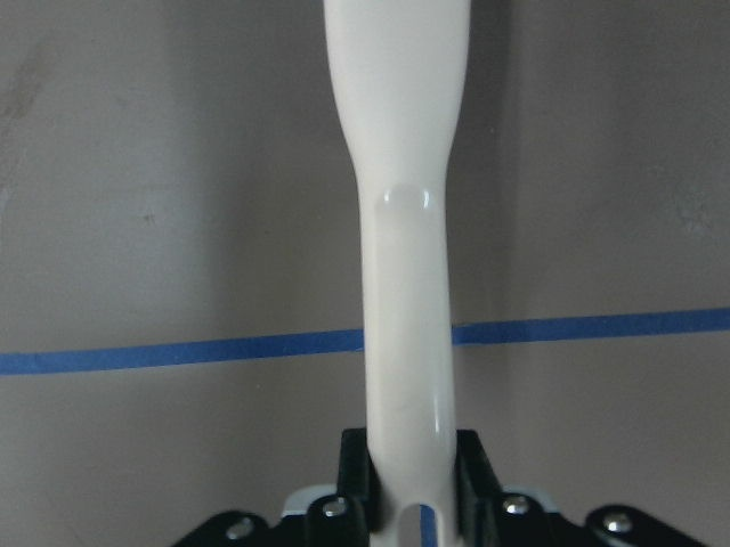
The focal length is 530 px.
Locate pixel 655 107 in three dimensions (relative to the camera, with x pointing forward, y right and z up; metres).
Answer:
(0.195, 0.106, 0.062)

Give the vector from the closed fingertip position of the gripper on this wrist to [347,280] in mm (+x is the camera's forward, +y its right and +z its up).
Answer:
(57, -21, 55)

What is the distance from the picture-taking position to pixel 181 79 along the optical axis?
198 millimetres

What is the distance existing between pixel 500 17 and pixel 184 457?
0.23 metres

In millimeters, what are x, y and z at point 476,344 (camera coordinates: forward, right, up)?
(223, 46, -29)

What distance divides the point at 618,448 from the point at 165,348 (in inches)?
8.03

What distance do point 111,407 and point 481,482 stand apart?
0.595ft

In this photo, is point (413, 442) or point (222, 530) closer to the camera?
point (222, 530)

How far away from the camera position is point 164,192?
210 millimetres

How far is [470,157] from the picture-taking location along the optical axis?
0.664ft

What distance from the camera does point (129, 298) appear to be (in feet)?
0.73

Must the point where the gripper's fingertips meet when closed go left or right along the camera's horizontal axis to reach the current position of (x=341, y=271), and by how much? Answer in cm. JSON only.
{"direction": "left", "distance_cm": 2.3}

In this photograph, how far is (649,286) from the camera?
0.21 m

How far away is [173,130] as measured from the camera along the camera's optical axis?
8.01 inches

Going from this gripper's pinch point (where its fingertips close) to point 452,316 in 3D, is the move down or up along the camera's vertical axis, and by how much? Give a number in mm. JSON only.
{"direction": "up", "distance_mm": 41}

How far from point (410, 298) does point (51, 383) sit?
0.18 m

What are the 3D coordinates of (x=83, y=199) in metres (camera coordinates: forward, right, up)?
(0.212, -0.114, 0.030)

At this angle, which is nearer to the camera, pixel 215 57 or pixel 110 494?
pixel 215 57

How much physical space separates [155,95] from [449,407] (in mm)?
156

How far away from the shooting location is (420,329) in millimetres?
143

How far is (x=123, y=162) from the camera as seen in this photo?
0.681 ft

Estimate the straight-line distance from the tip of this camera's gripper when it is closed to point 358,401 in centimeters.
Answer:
7.5

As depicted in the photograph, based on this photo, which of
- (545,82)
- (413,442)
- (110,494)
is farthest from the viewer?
(110,494)

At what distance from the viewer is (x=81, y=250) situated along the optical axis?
0.22 meters

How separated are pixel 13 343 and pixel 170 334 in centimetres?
7.1

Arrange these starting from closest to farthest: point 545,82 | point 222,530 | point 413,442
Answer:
point 222,530 → point 413,442 → point 545,82

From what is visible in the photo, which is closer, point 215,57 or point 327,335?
point 215,57
